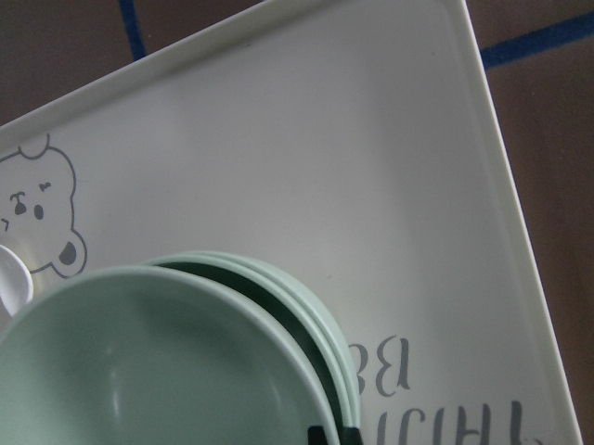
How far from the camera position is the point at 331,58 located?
0.219 metres

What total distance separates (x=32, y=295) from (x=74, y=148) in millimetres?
106

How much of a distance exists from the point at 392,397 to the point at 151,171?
186 mm

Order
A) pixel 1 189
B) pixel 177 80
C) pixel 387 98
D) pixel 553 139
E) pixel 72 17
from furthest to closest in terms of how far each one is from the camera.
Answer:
pixel 1 189, pixel 72 17, pixel 177 80, pixel 387 98, pixel 553 139

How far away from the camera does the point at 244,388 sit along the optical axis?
7.84 inches

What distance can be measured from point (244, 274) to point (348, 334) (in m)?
0.062

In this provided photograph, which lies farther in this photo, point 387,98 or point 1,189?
point 1,189

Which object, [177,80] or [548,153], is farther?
[177,80]

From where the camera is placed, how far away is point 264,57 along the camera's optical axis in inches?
9.09

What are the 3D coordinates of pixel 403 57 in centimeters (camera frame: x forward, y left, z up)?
(20.7, -5.1, 7.9)

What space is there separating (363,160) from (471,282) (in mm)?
78

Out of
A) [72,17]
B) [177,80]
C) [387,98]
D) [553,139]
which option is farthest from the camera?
[72,17]

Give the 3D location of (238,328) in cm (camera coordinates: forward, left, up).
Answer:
(19.5, 2.7, -4.9)

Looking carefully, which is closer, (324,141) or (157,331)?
(157,331)

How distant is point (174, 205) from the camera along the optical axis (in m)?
0.256

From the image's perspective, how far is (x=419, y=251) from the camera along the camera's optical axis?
20.9 cm

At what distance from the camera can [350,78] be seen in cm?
21.6

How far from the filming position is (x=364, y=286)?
0.219 metres

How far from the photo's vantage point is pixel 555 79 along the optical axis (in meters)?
0.187

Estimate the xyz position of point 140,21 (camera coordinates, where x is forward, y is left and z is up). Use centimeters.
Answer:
(25.9, 9.5, 12.1)

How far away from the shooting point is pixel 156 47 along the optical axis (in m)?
0.256

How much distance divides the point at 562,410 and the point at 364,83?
0.177m

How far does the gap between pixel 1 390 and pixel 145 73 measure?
0.179 m
